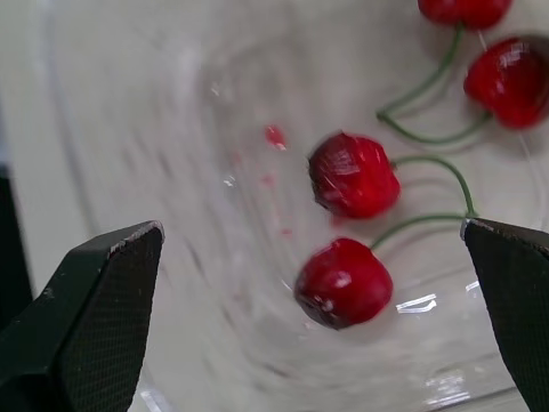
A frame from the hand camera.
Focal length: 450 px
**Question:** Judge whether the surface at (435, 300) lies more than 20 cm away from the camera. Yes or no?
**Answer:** no

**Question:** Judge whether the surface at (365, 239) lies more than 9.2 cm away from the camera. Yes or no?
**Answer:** yes

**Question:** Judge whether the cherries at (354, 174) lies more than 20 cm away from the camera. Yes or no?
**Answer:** no

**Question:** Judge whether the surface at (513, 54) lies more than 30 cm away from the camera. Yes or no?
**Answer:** no

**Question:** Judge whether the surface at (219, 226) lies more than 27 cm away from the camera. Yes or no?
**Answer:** no

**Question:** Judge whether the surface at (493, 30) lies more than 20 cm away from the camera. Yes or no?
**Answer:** no

